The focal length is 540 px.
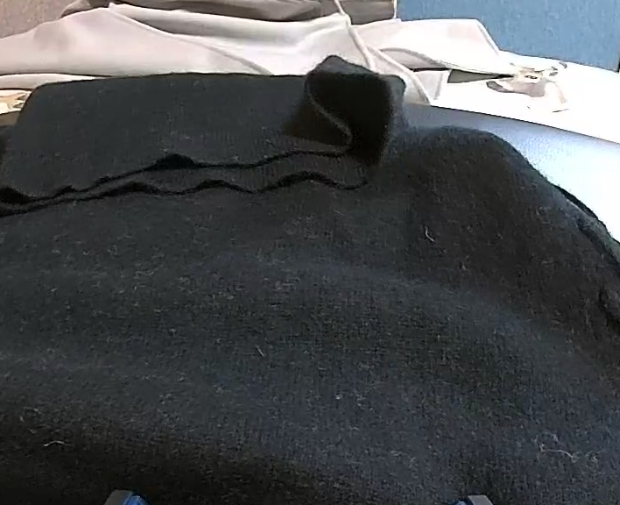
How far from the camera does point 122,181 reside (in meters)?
0.205

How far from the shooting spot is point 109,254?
172 mm

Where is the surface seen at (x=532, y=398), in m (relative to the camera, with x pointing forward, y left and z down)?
(0.127, -0.058, 0.036)

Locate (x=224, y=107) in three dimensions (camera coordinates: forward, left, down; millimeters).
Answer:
(233, 37, -66)

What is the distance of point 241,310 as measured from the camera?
14.6cm

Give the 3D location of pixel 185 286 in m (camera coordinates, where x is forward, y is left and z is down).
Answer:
(0.152, 0.036, 0.009)

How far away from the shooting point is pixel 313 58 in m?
0.606

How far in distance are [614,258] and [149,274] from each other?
14.8cm

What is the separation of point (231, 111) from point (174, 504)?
0.173 m

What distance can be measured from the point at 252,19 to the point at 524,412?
661mm

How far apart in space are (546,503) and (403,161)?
0.134 metres

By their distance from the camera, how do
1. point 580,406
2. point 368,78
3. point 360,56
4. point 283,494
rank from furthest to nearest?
point 360,56 → point 368,78 → point 580,406 → point 283,494

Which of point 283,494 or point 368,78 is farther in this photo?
point 368,78

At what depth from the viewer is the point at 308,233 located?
180mm

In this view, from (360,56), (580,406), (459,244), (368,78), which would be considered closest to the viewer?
(580,406)

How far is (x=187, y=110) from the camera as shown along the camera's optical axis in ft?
0.756

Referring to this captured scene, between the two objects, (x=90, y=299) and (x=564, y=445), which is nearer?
(x=564, y=445)

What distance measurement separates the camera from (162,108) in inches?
9.08

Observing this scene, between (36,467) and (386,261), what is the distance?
0.117m

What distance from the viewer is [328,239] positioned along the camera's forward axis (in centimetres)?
17.7

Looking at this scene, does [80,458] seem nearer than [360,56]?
Yes

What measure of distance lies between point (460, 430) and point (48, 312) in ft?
0.390

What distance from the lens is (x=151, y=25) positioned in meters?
0.641
